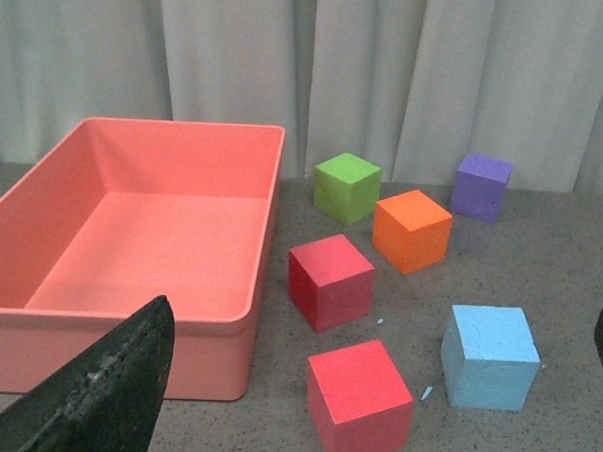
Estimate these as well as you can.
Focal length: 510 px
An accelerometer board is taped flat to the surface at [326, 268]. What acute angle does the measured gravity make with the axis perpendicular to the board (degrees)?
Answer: 1
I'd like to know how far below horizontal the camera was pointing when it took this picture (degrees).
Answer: 34
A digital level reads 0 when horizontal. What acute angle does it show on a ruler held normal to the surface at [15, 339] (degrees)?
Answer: 5
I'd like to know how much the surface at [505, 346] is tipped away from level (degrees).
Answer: 0
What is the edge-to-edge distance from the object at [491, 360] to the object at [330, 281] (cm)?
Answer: 8.0
